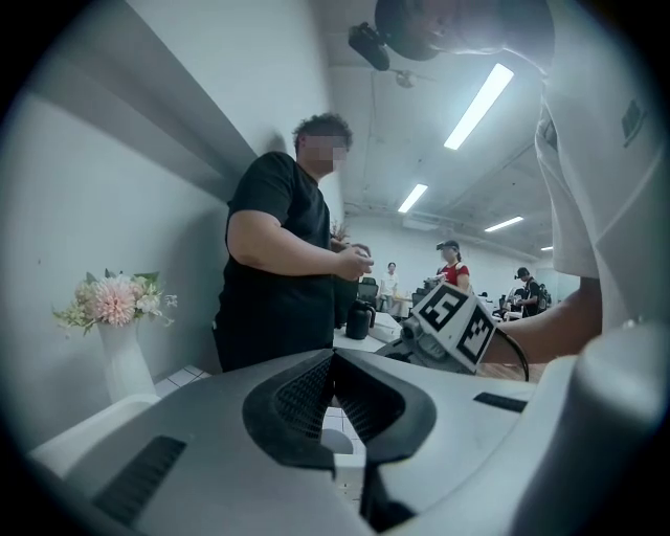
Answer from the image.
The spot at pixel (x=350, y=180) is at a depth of 322.5 centimetres.
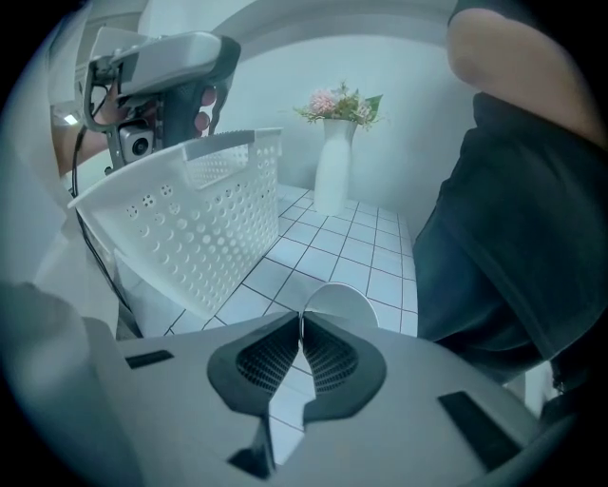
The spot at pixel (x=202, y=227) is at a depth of 13.1 centimetres.
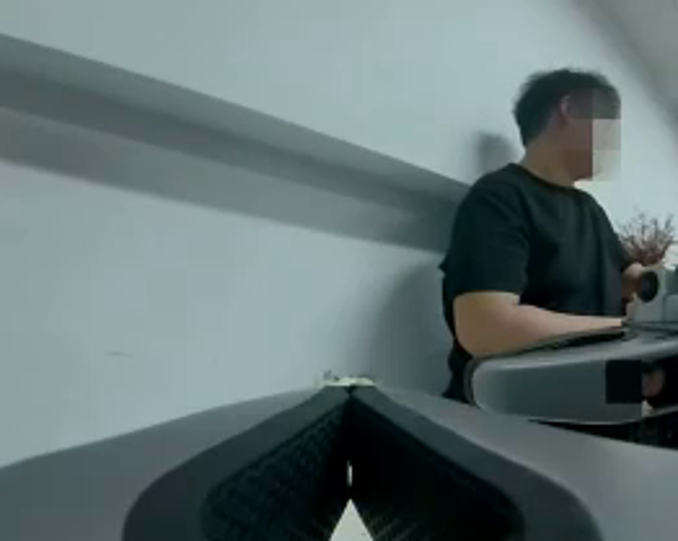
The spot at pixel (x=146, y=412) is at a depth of 68.8 centimetres.
